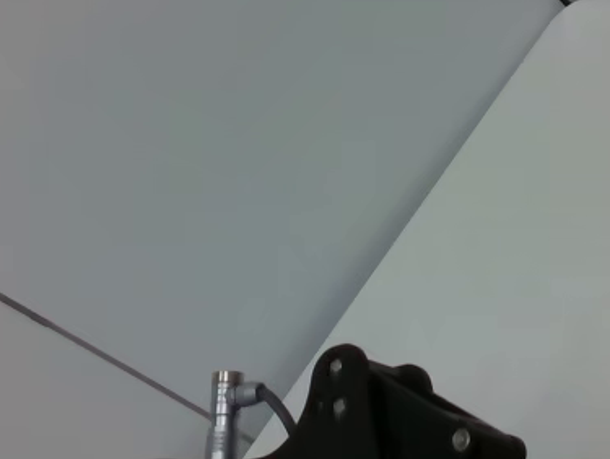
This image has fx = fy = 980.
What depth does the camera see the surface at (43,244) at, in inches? About 25.4 in
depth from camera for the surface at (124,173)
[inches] About 25.7 in
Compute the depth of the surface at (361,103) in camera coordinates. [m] About 0.702 m
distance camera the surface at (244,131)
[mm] About 676 mm
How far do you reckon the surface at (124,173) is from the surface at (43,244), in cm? About 6.8 cm
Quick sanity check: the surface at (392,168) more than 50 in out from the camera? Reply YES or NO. NO
